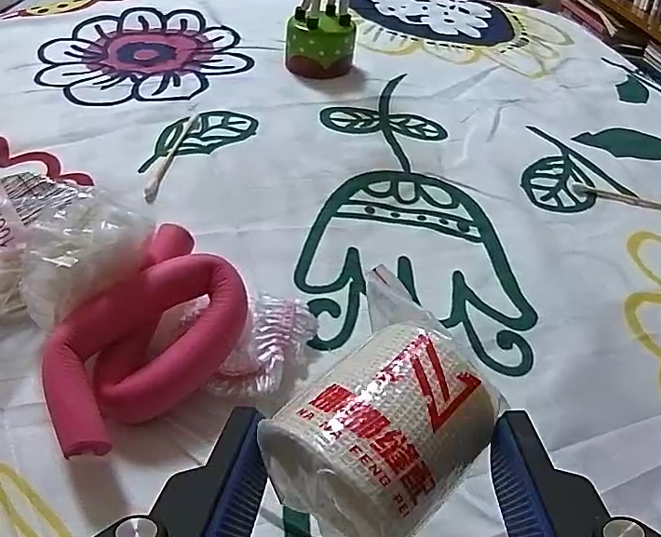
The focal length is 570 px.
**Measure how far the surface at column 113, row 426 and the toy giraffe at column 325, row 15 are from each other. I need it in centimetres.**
28.7

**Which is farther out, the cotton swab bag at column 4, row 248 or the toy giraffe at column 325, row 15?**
toy giraffe

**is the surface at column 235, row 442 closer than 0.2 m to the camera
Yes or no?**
yes

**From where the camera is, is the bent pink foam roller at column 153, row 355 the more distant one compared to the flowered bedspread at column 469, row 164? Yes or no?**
no

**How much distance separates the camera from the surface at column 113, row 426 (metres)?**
0.167

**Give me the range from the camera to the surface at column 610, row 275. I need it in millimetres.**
242

